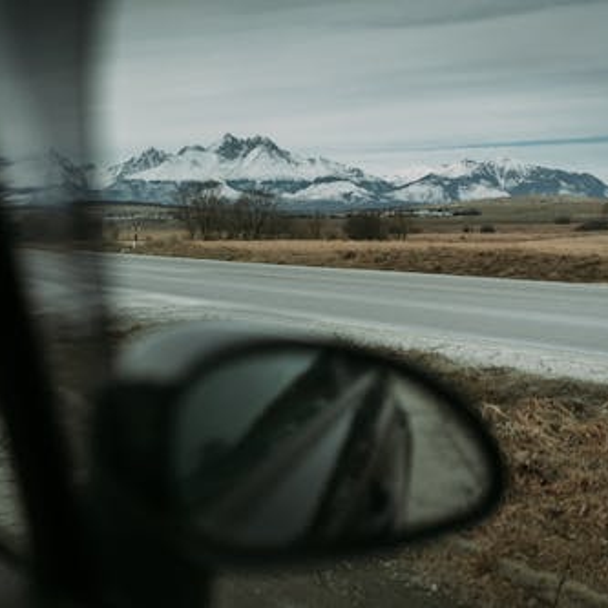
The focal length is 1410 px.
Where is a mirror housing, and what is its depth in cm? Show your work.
Position in the image: (291, 448)
Edge pixels: (97, 422), (503, 473)
Size in pixels = √((503 - 97)² + (473 - 422)²) = 409 px
True size ≈ 22.0 cm
Distance = focal length × true size / size in pixels = 1410 × 22.0 / 409 = 75.8 cm
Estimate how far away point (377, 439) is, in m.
0.761
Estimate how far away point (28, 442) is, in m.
0.761
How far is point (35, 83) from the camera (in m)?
0.761
